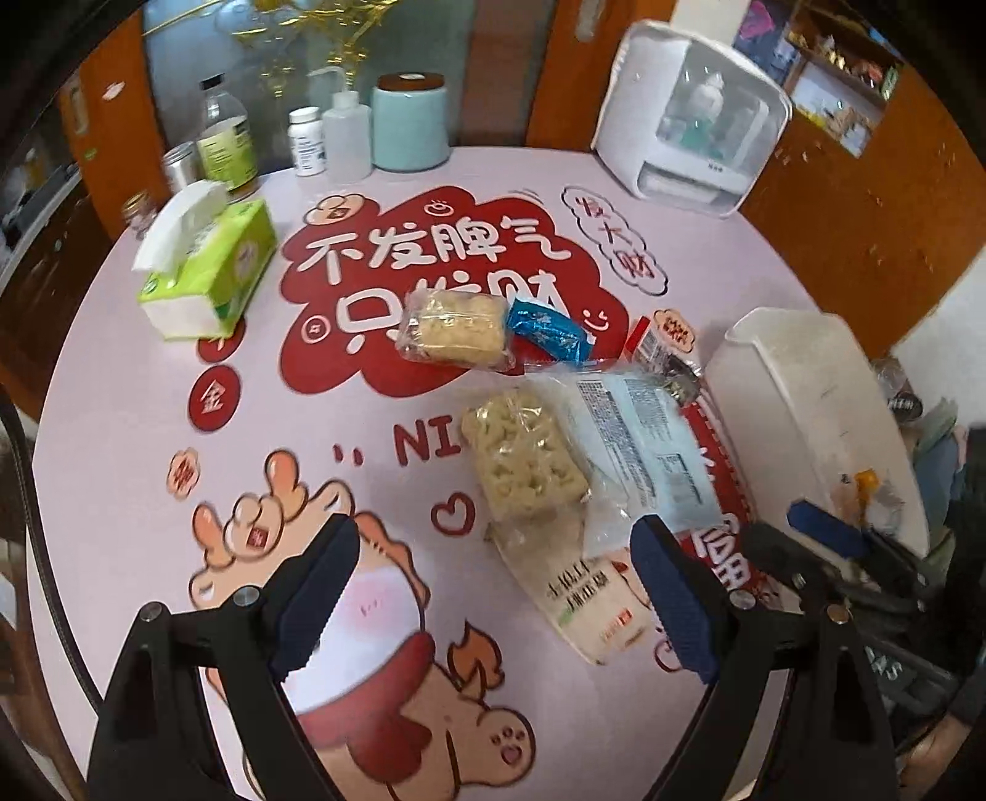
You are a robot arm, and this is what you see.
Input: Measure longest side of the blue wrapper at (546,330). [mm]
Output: 76 millimetres
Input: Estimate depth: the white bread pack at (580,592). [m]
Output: 0.215 metres
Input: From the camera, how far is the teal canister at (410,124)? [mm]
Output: 360 millimetres
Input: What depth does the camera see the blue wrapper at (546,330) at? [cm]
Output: 29.4 centimetres
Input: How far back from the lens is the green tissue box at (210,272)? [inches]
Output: 9.0 inches
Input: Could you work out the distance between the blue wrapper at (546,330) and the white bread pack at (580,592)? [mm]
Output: 195 millimetres
